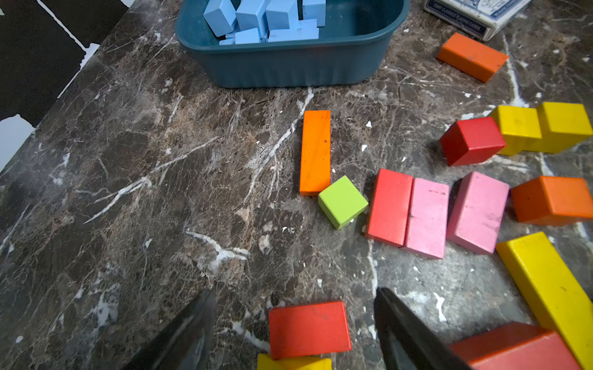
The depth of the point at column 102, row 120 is 28.5 centimetres.
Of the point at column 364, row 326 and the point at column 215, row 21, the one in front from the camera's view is the point at column 364, row 326.
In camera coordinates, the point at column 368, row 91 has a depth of 24.7 centimetres.
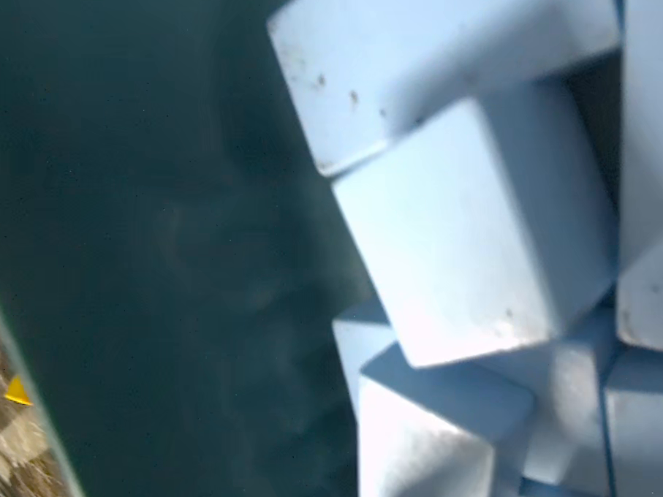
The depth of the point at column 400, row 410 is 8.5 centimetres.
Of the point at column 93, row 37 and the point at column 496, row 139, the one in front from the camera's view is the point at column 496, row 139.
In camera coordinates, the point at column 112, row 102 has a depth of 9.5 centimetres.
